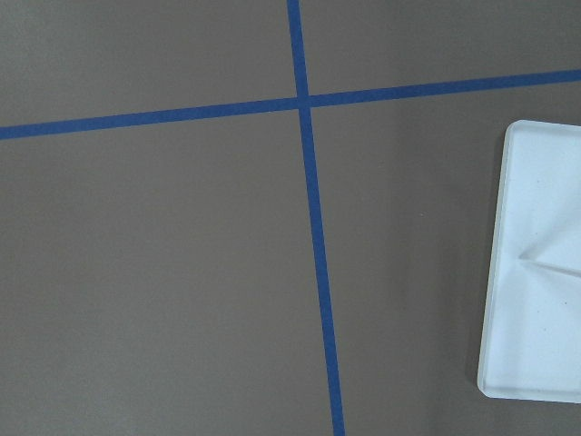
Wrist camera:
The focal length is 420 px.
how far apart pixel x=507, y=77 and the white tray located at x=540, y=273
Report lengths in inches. 7in
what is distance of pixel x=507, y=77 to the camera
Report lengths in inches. 14in
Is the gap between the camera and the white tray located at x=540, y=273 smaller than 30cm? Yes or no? No
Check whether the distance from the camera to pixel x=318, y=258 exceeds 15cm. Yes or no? Yes
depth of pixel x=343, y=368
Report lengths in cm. 37cm
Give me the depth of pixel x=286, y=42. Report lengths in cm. 35cm
